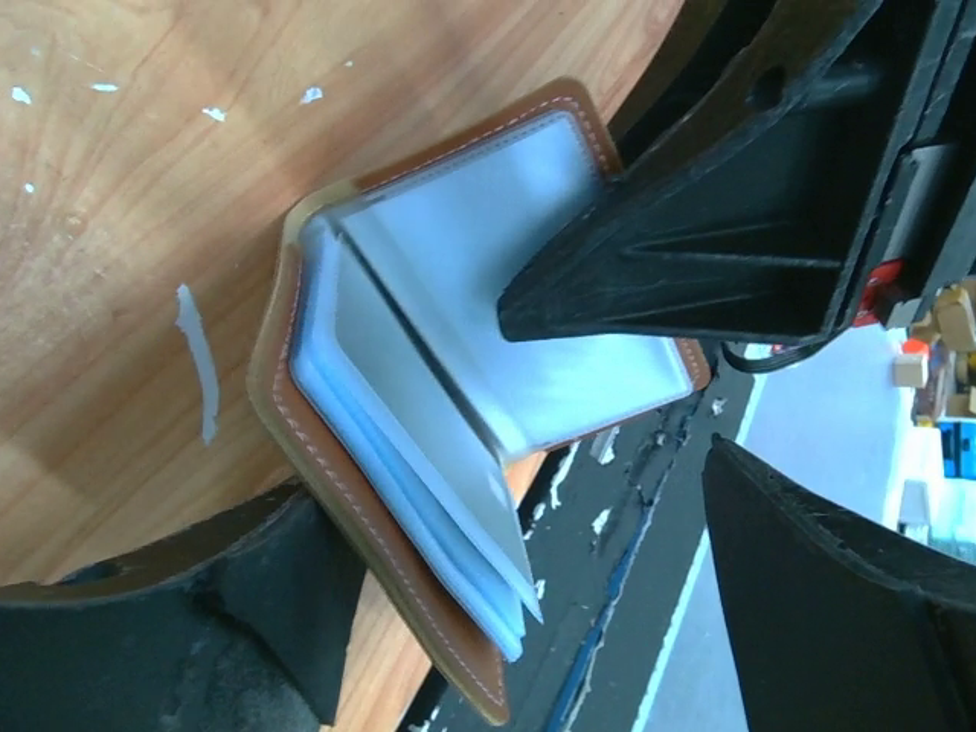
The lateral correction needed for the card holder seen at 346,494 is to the left.
